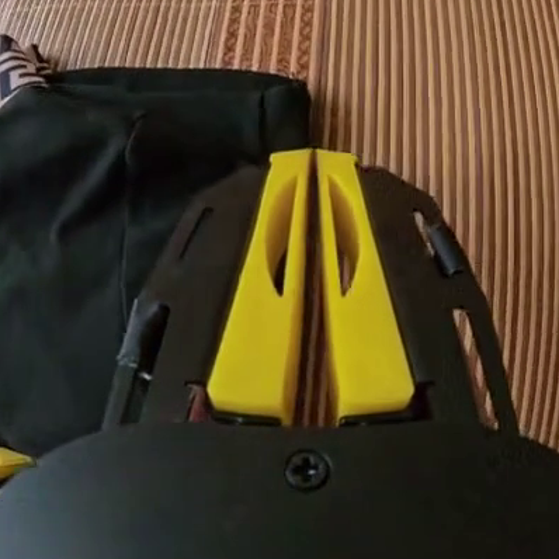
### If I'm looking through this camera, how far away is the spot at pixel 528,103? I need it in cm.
21.3 centimeters

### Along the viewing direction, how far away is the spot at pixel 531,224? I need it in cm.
22.0 centimeters

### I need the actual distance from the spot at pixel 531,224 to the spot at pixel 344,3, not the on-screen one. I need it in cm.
19.7 centimeters

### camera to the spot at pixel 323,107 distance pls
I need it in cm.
22.7 centimeters

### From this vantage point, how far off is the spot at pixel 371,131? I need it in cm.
22.5 centimeters

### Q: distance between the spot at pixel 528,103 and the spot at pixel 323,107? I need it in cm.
14.3 centimeters

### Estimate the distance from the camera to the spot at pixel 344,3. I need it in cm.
22.2 centimeters

